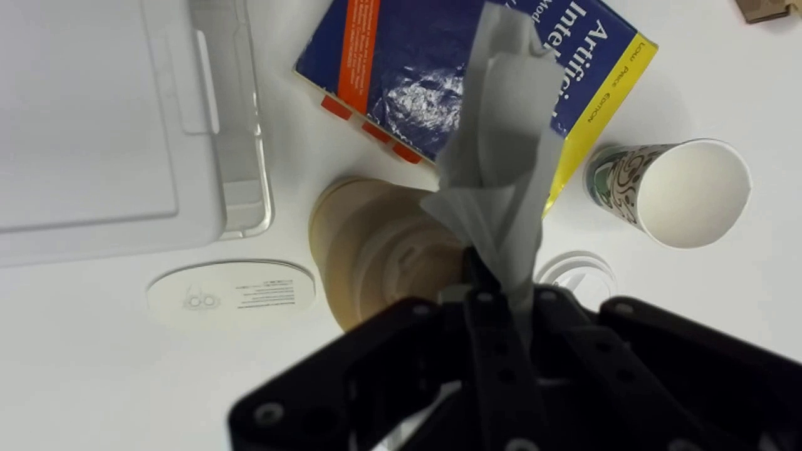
Taking the crumpled paper towel @ 500,131 as the reference, is the patterned paper cup @ 695,195 closer or farther from the camera's point of view? farther
is the patterned paper cup @ 695,195 more than 2 inches across Yes.
In comparison with the crumpled paper towel @ 500,131, is the patterned paper cup @ 695,195 positioned left or right in the photo? right
